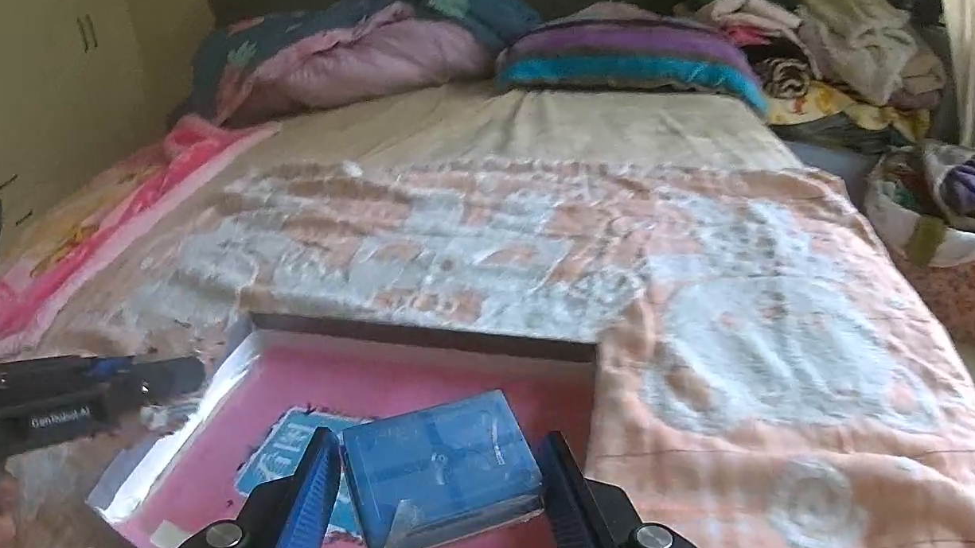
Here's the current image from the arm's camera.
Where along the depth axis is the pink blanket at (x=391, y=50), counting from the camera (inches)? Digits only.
45.3
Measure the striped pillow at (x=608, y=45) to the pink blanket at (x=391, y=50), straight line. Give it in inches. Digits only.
22.1
